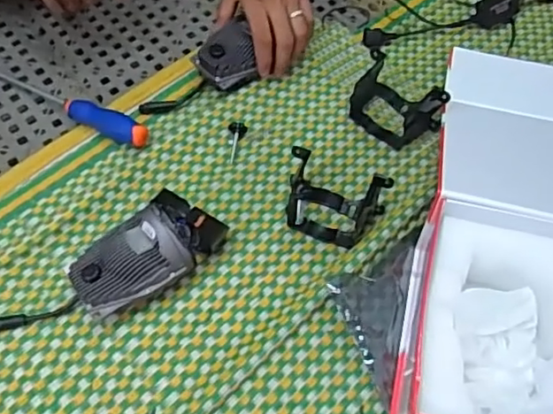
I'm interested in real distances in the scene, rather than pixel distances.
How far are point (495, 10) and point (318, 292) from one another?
19.32 inches

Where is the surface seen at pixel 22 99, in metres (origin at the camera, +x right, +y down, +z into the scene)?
(-0.318, -0.135, 0.743)

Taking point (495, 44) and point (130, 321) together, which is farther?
point (495, 44)

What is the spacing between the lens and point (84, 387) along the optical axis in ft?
1.859

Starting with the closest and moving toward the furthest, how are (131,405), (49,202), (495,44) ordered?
(131,405), (49,202), (495,44)

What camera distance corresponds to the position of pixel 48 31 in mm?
804

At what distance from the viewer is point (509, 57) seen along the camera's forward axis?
78.5 centimetres

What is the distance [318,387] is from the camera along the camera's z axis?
0.569 metres

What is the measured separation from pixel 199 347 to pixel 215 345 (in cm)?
1.5

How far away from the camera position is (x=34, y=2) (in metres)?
0.833

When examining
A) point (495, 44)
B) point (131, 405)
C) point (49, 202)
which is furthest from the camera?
point (495, 44)

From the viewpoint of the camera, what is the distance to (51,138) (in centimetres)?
71.5

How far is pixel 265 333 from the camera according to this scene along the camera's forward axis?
1.929 ft

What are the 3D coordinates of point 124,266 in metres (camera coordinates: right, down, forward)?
(-0.142, 0.055, 0.562)

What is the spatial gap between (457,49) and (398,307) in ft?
1.211

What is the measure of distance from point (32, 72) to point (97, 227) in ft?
0.862

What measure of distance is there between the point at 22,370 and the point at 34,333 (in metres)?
0.035

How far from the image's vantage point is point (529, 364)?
54.0 cm

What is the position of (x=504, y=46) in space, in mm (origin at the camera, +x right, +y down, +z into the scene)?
(313, -221, 801)

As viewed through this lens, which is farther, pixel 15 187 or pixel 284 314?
pixel 15 187

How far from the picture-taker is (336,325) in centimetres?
59.6

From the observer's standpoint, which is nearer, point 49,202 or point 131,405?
point 131,405

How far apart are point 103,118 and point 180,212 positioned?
193 millimetres
